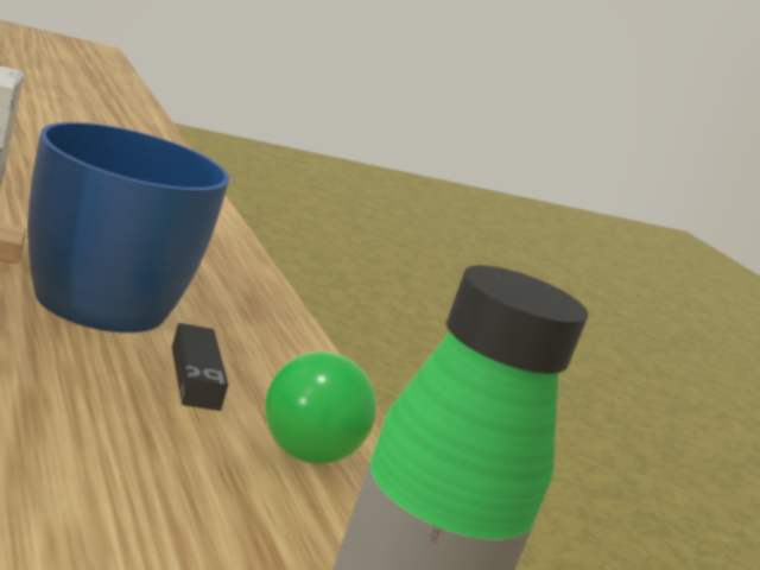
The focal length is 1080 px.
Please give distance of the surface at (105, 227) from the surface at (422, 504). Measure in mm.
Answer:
242 millimeters
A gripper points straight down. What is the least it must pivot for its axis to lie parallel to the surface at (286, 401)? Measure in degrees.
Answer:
15 degrees
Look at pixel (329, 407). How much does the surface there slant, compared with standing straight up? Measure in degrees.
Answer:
27 degrees
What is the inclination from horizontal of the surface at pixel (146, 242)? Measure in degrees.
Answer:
86 degrees
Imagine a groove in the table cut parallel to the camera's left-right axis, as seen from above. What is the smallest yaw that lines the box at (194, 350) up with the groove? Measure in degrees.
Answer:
75 degrees
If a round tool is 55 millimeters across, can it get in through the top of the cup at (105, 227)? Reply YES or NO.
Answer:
YES
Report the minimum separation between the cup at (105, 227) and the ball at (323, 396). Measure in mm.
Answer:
77 millimeters
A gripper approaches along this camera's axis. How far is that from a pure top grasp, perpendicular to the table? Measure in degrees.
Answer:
72 degrees
